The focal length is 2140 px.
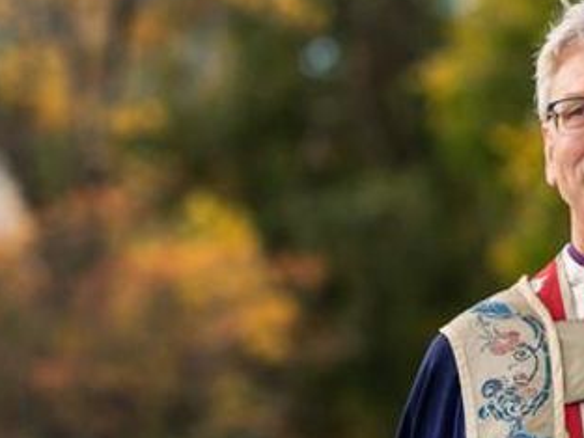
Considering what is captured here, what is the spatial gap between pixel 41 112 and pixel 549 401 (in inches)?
631

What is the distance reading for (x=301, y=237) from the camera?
20.1m

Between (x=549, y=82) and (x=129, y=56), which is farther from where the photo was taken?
(x=129, y=56)

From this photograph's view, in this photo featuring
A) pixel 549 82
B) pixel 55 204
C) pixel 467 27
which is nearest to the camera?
pixel 549 82

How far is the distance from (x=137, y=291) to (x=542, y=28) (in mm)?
4545

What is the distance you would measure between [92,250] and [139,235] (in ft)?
1.83

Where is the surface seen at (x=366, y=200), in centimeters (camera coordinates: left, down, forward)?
(-69, -17, 1977)

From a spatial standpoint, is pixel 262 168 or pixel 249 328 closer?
pixel 249 328

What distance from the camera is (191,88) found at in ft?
67.5

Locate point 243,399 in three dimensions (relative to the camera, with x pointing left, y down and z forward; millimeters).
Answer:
(388, 1452, 17216)

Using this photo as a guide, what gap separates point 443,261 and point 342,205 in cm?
108

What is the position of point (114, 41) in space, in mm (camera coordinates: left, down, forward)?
(1513, -1514, 18299)

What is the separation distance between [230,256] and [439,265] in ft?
10.0

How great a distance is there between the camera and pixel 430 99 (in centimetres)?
1819

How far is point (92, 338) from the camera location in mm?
16767

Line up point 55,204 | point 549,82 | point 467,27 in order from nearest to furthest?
point 549,82 < point 467,27 < point 55,204

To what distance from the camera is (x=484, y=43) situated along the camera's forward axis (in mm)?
14533

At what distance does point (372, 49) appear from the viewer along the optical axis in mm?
21379

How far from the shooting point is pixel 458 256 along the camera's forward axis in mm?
19886

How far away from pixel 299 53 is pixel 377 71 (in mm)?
864

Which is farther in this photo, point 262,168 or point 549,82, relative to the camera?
point 262,168

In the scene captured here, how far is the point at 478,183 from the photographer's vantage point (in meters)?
16.3

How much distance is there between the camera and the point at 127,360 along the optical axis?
16.8m
